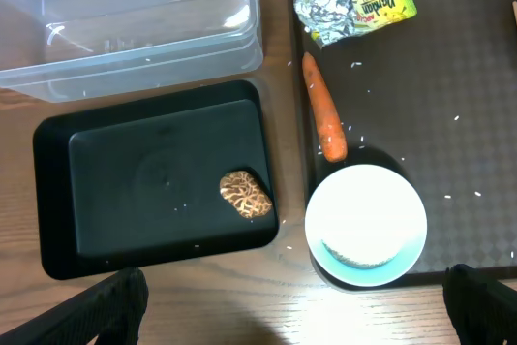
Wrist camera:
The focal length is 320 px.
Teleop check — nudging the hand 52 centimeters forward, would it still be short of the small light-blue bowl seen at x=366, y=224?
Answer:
no
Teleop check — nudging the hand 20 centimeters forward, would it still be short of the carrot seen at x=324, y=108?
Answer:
yes
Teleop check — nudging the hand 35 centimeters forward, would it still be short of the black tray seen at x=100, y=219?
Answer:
no
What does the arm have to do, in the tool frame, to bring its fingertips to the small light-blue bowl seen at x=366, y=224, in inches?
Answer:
right by 3.1 inches; down by 5.2 inches; forward by 8.4 inches
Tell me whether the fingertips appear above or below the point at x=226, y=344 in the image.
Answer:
above
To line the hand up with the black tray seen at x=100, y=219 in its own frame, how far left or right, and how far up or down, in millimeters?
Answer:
left by 240 millimeters; down by 151 millimeters
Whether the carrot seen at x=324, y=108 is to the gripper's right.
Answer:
yes
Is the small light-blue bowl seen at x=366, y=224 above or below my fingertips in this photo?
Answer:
above
